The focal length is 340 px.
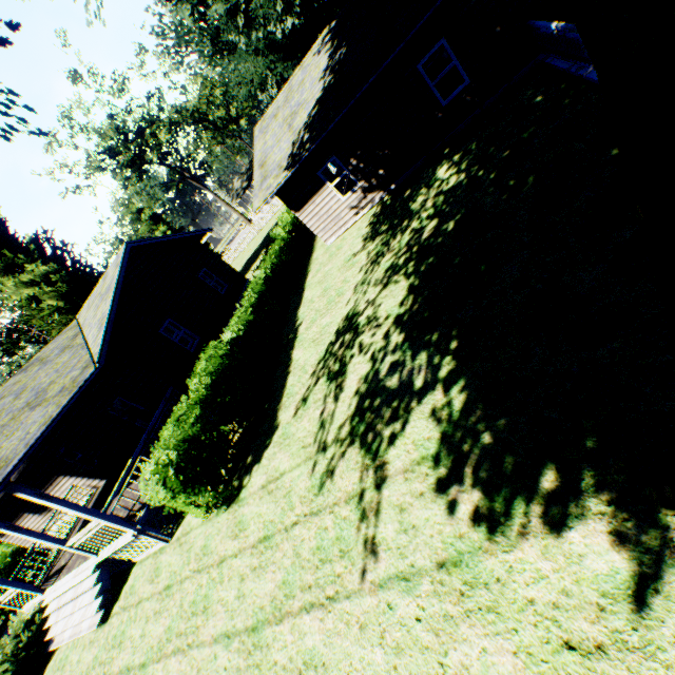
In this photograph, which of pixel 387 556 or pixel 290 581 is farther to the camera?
pixel 290 581

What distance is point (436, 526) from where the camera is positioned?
4.49 m

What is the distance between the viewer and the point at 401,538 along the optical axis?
4754mm

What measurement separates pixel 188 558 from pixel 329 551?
539cm

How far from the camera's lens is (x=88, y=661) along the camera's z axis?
30.9 feet

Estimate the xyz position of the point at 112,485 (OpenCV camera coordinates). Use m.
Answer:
(-10.33, 6.80, 15.48)

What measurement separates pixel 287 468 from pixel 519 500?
521 cm

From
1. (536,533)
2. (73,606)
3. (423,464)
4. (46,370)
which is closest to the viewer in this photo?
(536,533)

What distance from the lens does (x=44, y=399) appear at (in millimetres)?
10453

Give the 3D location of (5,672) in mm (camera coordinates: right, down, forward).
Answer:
(-10842, 10945, 11031)

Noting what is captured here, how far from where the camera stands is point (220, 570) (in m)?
7.41

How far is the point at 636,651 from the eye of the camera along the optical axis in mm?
2711

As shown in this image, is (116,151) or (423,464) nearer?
(423,464)

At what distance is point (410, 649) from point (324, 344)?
7359 mm

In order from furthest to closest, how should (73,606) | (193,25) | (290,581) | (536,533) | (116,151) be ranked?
1. (116,151)
2. (193,25)
3. (73,606)
4. (290,581)
5. (536,533)

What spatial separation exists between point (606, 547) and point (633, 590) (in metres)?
0.33

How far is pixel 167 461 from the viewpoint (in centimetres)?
819

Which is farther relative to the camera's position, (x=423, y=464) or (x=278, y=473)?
(x=278, y=473)

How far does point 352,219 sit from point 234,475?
1146 centimetres

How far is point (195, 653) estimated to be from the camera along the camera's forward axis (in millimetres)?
6445

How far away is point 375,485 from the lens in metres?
5.64

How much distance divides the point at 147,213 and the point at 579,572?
58.3 metres

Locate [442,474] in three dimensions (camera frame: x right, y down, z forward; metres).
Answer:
(1.51, 1.97, 4.87)
